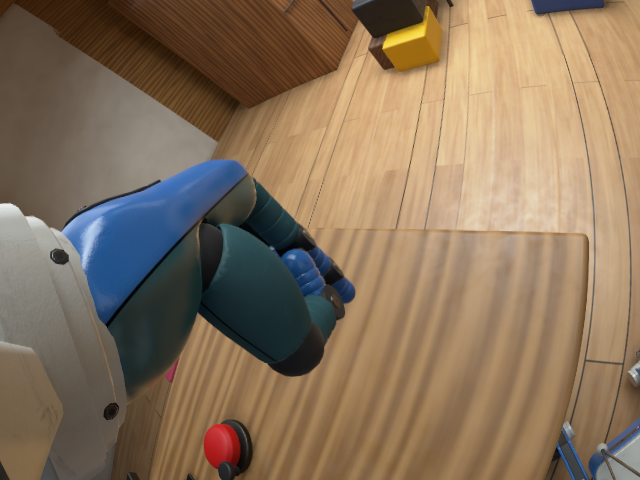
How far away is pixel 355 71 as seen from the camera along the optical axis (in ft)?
7.049

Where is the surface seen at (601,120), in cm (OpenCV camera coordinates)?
(116.9, -49.6, 87.1)

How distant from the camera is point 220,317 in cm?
8.5

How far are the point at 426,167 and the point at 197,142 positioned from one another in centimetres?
266.4

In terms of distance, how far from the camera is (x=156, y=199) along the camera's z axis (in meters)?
0.074

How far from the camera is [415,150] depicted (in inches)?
58.22

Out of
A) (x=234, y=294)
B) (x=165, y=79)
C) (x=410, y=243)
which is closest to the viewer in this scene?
(x=234, y=294)

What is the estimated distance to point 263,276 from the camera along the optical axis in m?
0.087

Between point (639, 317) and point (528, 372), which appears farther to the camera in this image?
point (639, 317)

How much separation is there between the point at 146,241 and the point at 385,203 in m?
1.462

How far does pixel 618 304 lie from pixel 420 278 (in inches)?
34.10

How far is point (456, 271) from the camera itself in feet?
1.249

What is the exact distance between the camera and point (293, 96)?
8.584 feet

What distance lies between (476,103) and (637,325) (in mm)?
1217

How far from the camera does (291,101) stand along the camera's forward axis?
259.4cm

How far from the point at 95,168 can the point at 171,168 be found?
2.682 ft

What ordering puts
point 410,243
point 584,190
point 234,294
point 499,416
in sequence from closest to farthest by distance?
point 234,294
point 499,416
point 410,243
point 584,190

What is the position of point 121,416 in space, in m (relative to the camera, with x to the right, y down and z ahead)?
(-0.043, 0.038, 0.051)

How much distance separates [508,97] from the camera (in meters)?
1.222

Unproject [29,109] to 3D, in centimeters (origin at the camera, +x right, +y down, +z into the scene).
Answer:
(-262.6, -118.0, 181.0)

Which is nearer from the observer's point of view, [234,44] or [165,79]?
[234,44]

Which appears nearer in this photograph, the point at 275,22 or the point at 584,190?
the point at 584,190

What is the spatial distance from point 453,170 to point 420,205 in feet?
0.725
